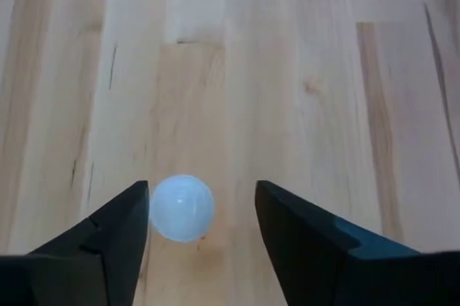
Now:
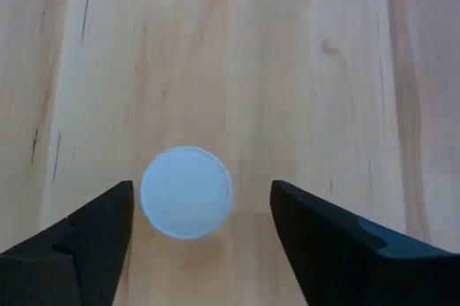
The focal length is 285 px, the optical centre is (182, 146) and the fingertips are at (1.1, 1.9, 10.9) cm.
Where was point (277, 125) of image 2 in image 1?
[267, 152]
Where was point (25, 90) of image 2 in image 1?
[67, 130]
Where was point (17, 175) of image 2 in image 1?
[60, 197]
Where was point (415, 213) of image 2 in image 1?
[390, 223]
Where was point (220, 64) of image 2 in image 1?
[219, 105]
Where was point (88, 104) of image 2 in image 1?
[114, 140]
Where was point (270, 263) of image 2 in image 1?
[263, 269]
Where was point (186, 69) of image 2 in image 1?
[192, 110]
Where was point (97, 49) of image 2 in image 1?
[121, 97]
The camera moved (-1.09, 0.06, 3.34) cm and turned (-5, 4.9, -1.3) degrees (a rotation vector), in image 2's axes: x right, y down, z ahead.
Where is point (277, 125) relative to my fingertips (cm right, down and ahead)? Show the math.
Same point in image 1: (267, 152)
Lens distortion: small
With the camera's turn undone = (267, 152) rotated by (5, -4.9, 1.3) degrees = (241, 129)
Parallax in x = 241 − 277 = -36 px
Pixels from centre = 241 − 182 = 59 px
Depth = (focal length × move right − pixels from centre × move ahead) / parallax = (285 × (-1.09) − 59 × 3.34) / (-36) = (-310.65 − 197.06) / (-36) = -507.71 / (-36) = 14.1 cm
Right of the camera = (x − centre x) × depth / focal length = (277 − 182) × 14.1 / 285 = 4.7 cm
Down from the camera = (y − centre y) × depth / focal length = (125 − 146) × 14.1 / 285 = -1.0 cm
From the fingertips = (right, down, depth) − fingertips = (4.7, -1.0, 14.1) − (1.1, 1.9, 10.9) = (3.6, -2.9, 3.2) cm
Between the fingers? no
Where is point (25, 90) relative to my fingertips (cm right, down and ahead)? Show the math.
Same point in image 1: (67, 130)
Lens distortion: small, but there's too little parallax to triangulate reliably
Depth ≈ 14.8 cm
Right of the camera = (x − centre x) × depth / focal length = (25 − 182) × 14.8 / 285 = -8.2 cm
Down from the camera = (y − centre y) × depth / focal length = (90 − 146) × 14.8 / 285 = -2.9 cm
From the fingertips = (right, down, depth) − fingertips = (-8.2, -2.9, 14.8) − (1.1, 1.9, 10.9) = (-9.3, -4.8, 3.9) cm
Between the fingers? no
